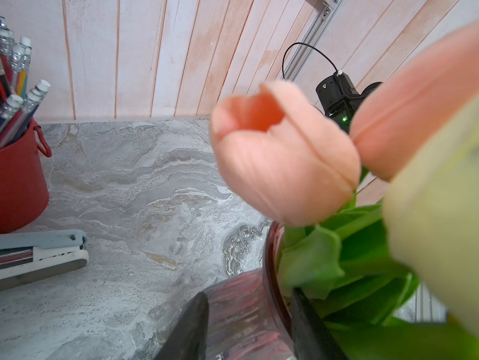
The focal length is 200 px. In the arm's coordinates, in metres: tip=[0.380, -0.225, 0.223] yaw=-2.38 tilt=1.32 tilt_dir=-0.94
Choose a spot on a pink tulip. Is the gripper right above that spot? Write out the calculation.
Pink tulip: pixel (425, 93)
Where the gripper would land: below the image
Offset right in the image ≈ 0.002 m
Offset up in the image ≈ 0.016 m
Image right, in the arm's axes = (cos(yaw), sin(yaw)) = (cos(-2.38), sin(-2.38)) = (-0.724, -0.690)
Image up, in the arm's axes = (-sin(yaw), cos(yaw)) = (0.690, -0.724)
Move = offset right · image right + offset up · image up = 0.002 · (-0.724, -0.690) + 0.016 · (0.690, -0.724) = (0.010, -0.013) m
New position = tip + move = (0.380, -0.225) + (0.010, -0.013) = (0.390, -0.238) m
Distance to move = √(0.010² + (-0.013)²) = 0.016 m
Lined up (within 0.02 m)? 0.016 < 0.02, so yes
